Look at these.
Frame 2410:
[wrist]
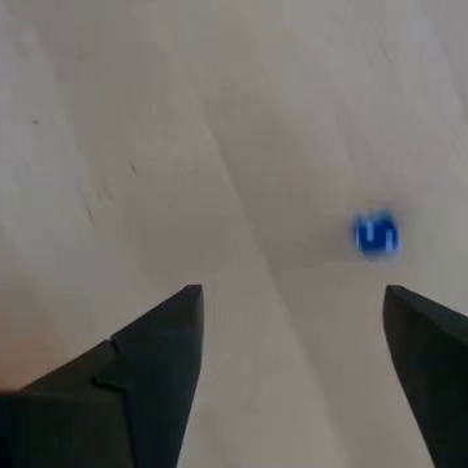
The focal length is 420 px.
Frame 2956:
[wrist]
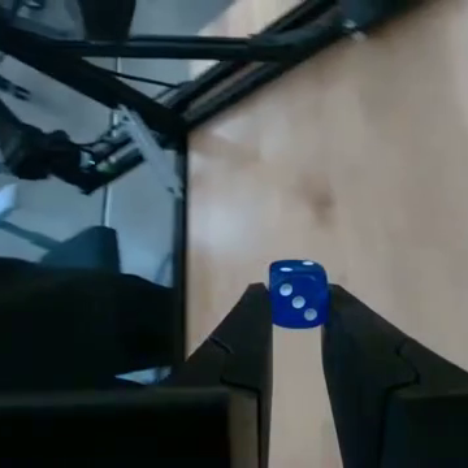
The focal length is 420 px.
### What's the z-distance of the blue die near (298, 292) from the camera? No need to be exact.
10 centimeters

